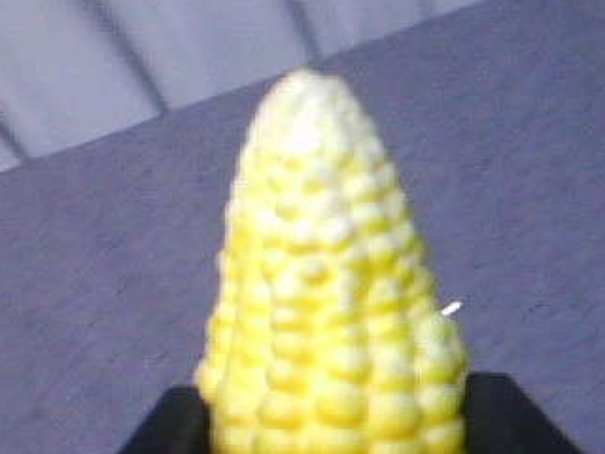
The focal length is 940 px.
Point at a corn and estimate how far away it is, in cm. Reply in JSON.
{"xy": [335, 366], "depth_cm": 10.0}
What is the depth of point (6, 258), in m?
0.686
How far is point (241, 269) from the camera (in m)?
0.105
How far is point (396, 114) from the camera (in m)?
0.664
